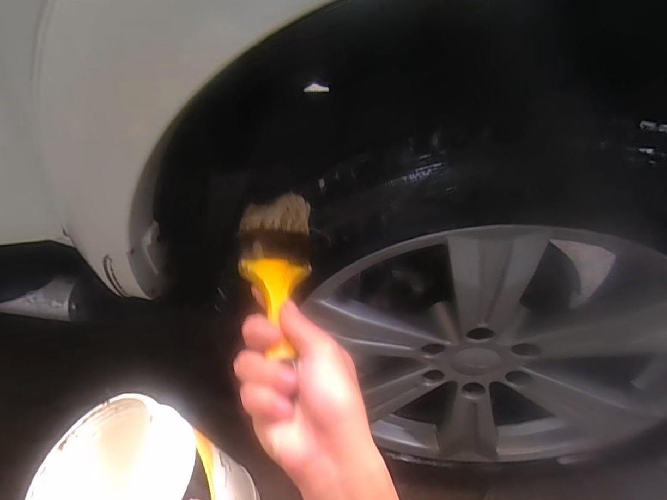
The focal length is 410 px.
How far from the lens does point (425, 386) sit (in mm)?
632

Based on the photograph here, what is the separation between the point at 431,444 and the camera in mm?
758

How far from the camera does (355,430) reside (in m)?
0.255

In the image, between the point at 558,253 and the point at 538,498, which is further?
the point at 538,498

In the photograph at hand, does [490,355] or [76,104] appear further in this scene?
[490,355]

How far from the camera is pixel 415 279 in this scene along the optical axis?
22.68 inches

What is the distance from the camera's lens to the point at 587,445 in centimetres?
66.7

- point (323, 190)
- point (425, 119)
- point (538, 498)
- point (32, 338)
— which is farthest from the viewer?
point (32, 338)

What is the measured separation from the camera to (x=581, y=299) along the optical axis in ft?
1.863

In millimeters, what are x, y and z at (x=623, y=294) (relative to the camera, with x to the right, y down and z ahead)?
(358, 55, 509)

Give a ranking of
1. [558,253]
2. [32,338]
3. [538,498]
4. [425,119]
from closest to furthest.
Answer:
1. [558,253]
2. [425,119]
3. [538,498]
4. [32,338]

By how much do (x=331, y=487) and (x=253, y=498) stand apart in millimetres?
102

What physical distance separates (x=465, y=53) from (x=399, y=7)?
0.127 metres

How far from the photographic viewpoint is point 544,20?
53.9 centimetres

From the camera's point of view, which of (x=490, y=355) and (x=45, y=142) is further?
(x=490, y=355)

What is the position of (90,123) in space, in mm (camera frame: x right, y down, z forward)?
(-240, -125, 407)

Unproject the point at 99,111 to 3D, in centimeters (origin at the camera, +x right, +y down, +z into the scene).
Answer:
(-23.0, -13.6, 40.6)

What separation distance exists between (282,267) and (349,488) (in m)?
0.175

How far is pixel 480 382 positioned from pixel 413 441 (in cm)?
21.6

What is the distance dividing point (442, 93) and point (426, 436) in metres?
0.605

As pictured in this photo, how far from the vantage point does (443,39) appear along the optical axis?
644mm

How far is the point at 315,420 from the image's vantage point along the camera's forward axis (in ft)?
0.837

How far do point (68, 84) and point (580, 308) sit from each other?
2.181 ft
